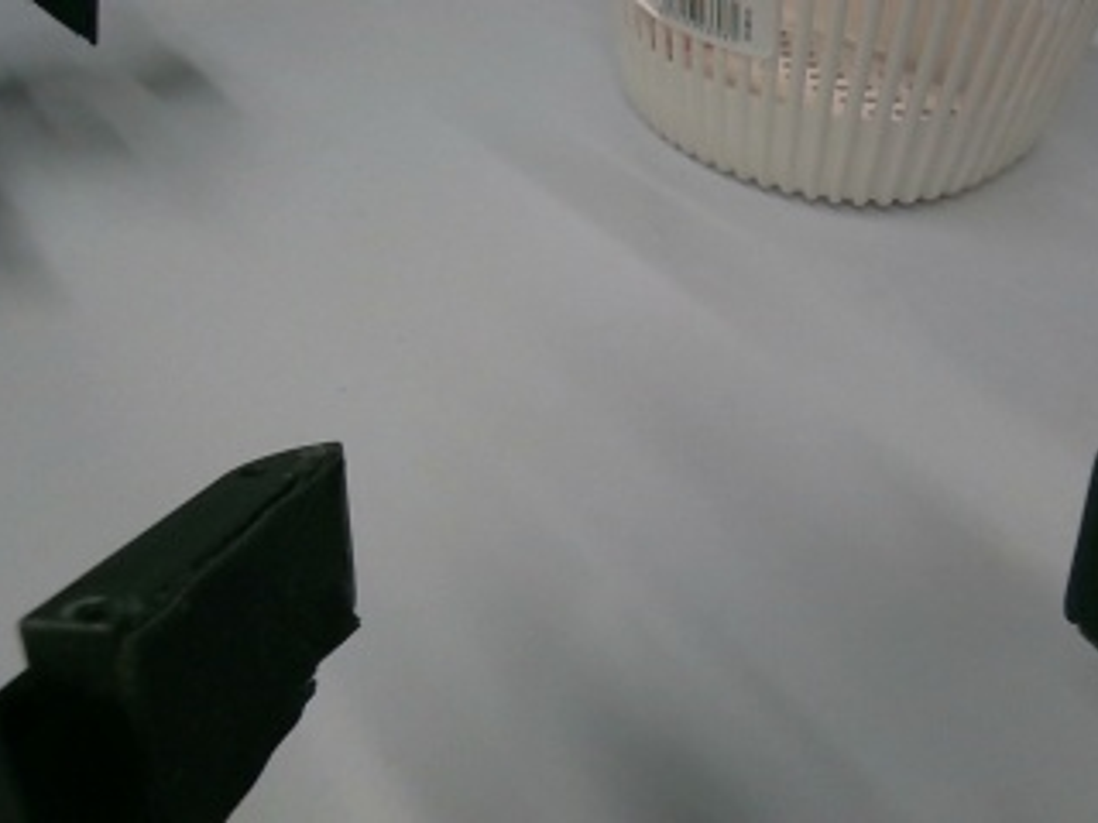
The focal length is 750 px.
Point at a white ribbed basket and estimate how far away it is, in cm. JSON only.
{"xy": [893, 104], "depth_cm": 19.7}
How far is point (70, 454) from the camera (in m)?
0.189
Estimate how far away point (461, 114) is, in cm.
27.0
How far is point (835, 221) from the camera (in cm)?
22.4
